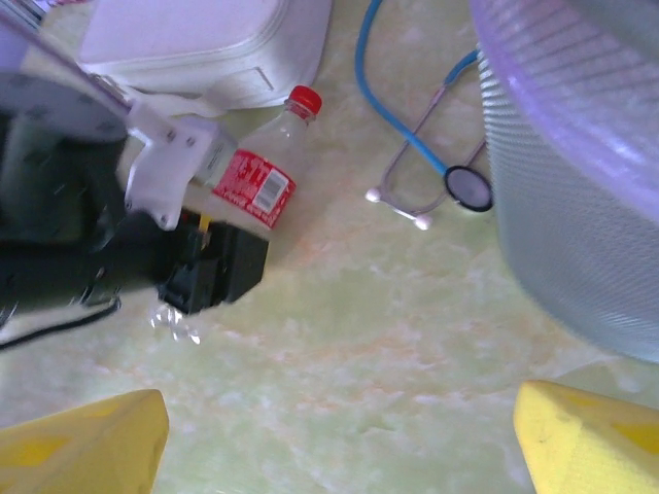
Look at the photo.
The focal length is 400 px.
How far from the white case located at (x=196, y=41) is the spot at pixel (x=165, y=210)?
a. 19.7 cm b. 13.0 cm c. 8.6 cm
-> a.
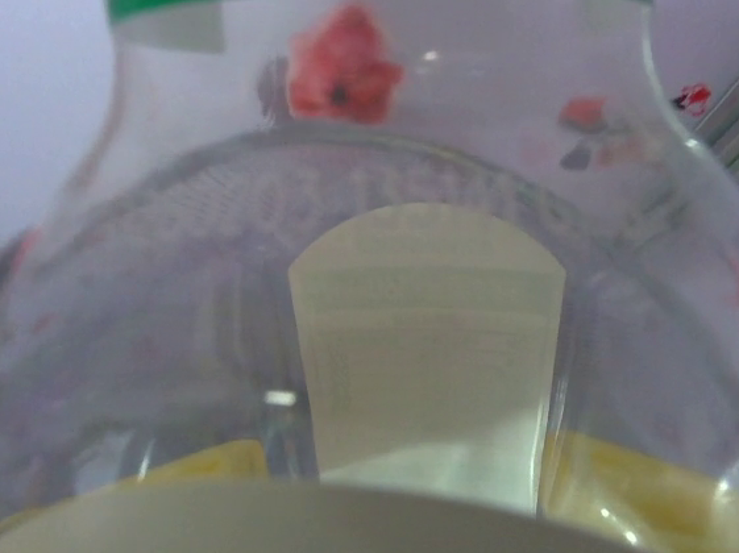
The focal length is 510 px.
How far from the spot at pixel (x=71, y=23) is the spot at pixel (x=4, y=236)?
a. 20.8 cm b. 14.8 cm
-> a.
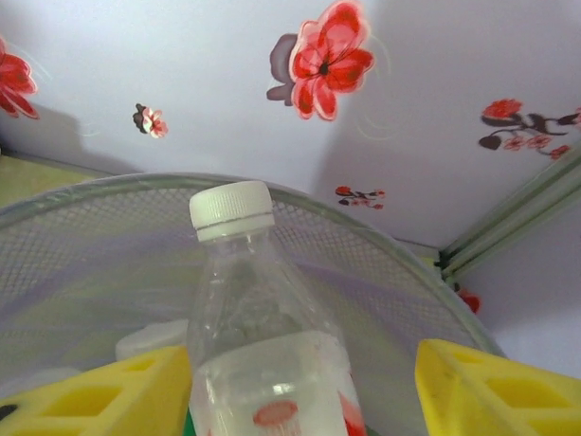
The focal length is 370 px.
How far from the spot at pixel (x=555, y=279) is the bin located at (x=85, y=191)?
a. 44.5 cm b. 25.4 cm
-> a.
